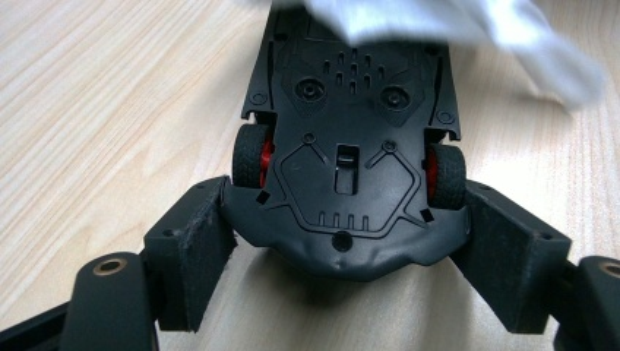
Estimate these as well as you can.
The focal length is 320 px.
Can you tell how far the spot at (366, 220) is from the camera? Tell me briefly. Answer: About 0.074 m.
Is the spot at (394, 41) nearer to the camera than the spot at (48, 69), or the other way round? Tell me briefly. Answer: The spot at (394, 41), by the look of it.
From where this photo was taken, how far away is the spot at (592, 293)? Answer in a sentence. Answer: The depth is 0.052 m.
